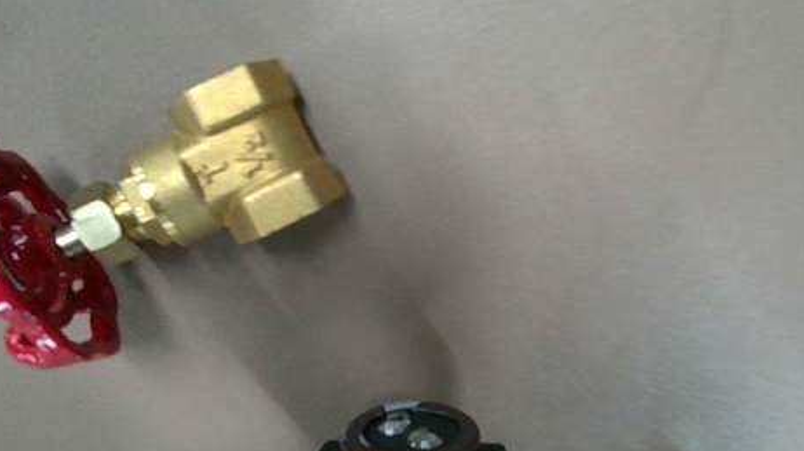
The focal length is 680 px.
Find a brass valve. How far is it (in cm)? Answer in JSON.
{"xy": [242, 166], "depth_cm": 14.0}
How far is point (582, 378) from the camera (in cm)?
17.5
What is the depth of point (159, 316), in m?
0.172
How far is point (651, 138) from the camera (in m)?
0.160
